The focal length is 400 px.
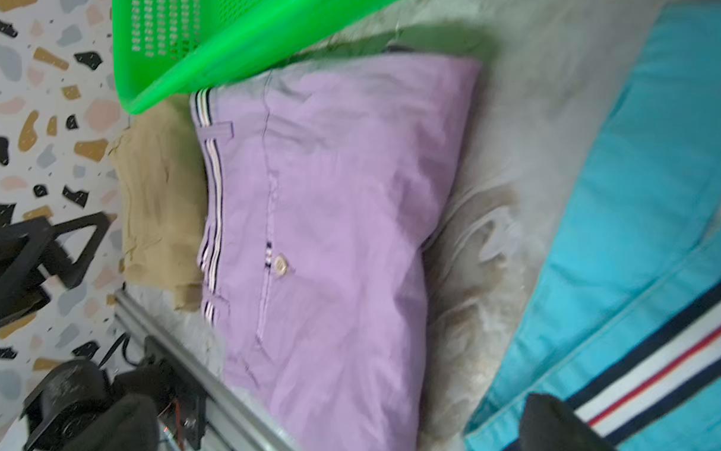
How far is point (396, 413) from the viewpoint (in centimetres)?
21.7

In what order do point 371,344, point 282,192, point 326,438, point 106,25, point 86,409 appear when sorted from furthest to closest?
point 106,25 → point 86,409 → point 282,192 → point 326,438 → point 371,344

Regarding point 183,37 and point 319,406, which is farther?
point 183,37

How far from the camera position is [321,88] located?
0.805 feet

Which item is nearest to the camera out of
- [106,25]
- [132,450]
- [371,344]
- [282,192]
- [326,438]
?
[132,450]

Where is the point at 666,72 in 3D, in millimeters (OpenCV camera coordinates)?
(101, -48, 133)

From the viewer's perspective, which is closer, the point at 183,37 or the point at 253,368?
the point at 253,368

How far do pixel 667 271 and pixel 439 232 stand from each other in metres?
0.113

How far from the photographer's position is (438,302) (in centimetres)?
24.1

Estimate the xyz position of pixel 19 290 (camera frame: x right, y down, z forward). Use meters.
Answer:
(-0.293, 0.051, 0.334)

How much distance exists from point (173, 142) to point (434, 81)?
347 mm

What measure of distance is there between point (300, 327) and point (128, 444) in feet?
0.653

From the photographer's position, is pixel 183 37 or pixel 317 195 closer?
pixel 317 195

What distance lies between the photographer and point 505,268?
0.209 m

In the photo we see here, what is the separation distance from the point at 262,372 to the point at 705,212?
296 mm

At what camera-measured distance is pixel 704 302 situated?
13.0 centimetres

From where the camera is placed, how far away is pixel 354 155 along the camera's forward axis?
0.223m

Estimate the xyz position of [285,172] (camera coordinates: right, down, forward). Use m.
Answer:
(-0.056, -0.038, 0.292)

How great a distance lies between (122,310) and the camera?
0.729 metres

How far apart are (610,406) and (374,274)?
10.7 cm

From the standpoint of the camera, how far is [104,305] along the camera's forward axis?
756mm

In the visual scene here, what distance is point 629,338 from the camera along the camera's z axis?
145 mm

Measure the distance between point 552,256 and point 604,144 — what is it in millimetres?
46
